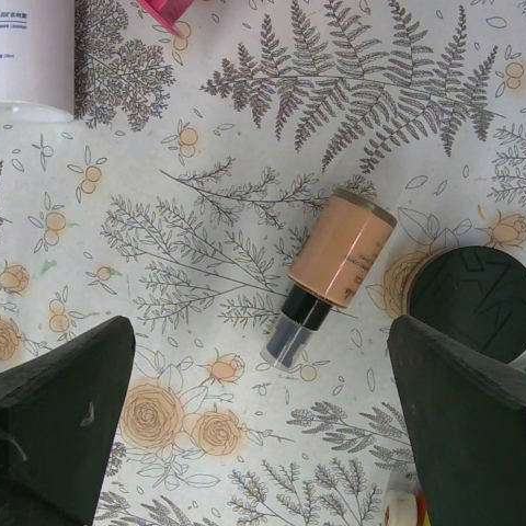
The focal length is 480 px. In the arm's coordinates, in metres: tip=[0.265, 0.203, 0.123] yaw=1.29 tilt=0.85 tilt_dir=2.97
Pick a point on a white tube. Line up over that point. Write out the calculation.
White tube: at (27, 24)
Spot straight below the gripper: (285, 299)
Offset right in the image ~ -0.127 m
Offset up in the image ~ 0.137 m
Image right, in the arm's axes = (cos(yaw), sin(yaw)) = (cos(1.29), sin(1.29)) = (0.277, 0.961)
Image up, in the arm's axes = (-sin(yaw), cos(yaw)) = (-0.961, 0.277)
Move = offset right * image right + offset up * image up = -0.127 * (0.277, 0.961) + 0.137 * (-0.961, 0.277) = (-0.167, -0.084) m
Goal = tip + move = (0.265, 0.203) + (-0.167, -0.084) = (0.098, 0.119) m
Length of the move = sqrt((-0.167)**2 + (-0.084)**2) = 0.187 m
Lined up already (within 0.02 m)? 0.187 >= 0.02, so no
